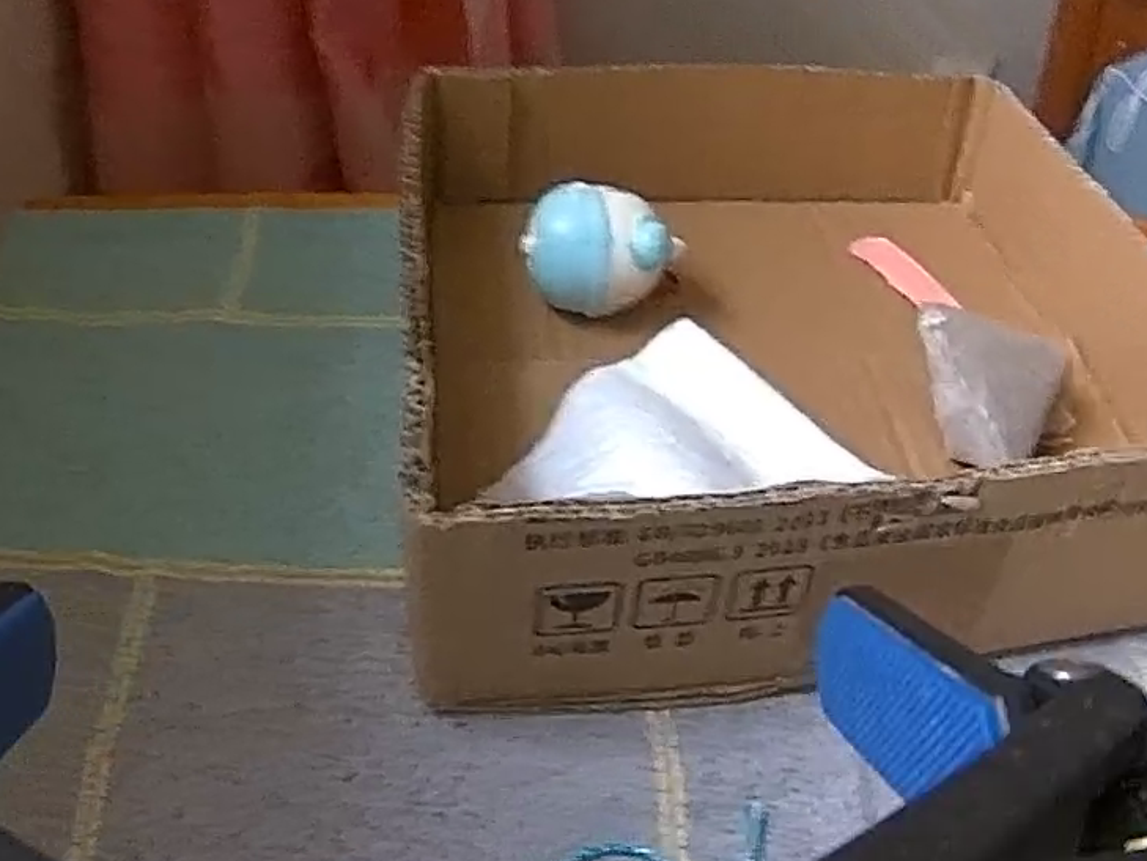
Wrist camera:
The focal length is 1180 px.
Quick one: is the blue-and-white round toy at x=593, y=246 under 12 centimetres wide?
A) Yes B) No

A

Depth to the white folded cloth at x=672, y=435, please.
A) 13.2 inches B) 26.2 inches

A

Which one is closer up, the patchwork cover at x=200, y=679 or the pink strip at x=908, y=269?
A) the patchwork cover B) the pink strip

A

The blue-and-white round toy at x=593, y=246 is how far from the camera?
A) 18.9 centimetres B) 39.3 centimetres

B

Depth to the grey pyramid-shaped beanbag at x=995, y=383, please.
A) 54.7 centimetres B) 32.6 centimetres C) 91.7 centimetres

B

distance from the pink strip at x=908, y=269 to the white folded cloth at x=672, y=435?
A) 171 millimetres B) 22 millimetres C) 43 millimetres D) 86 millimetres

A

